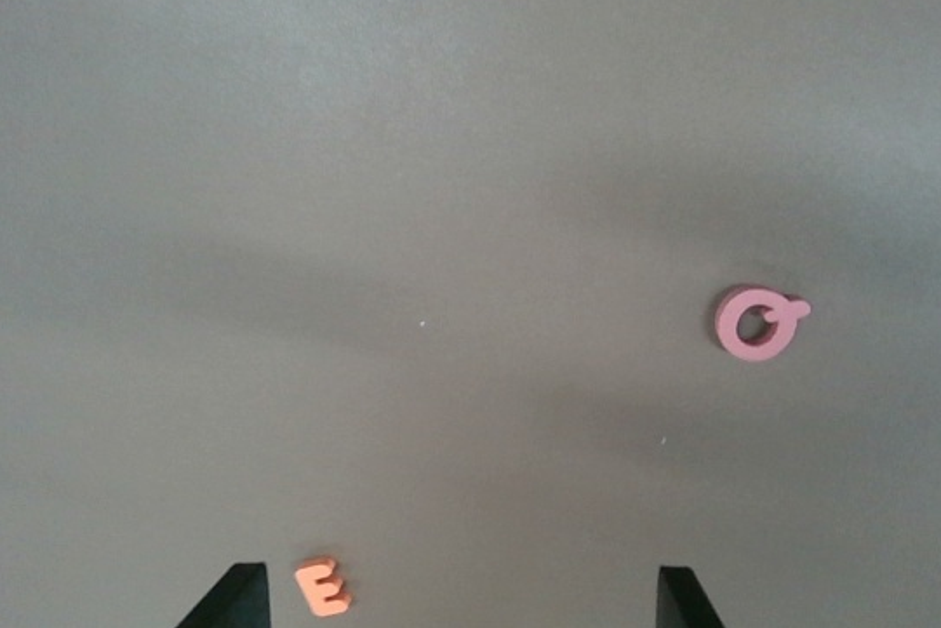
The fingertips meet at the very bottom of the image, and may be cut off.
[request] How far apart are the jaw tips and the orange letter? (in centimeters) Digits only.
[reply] 22.6
